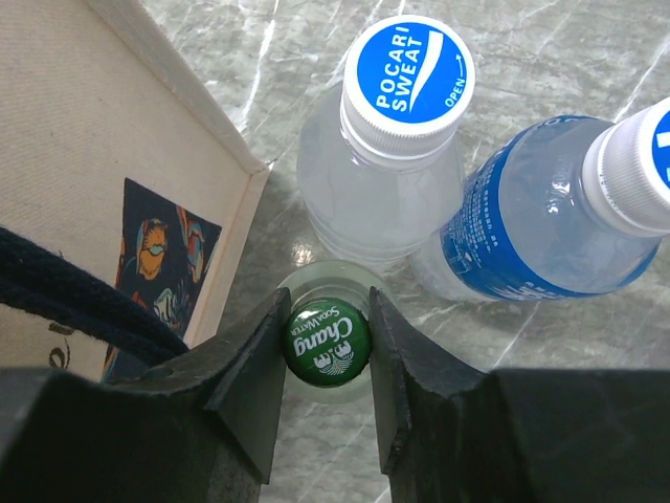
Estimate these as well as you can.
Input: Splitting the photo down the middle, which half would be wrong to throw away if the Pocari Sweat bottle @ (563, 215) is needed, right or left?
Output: Right.
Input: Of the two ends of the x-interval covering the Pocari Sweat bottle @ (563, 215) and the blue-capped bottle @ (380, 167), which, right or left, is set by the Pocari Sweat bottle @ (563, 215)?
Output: Right.
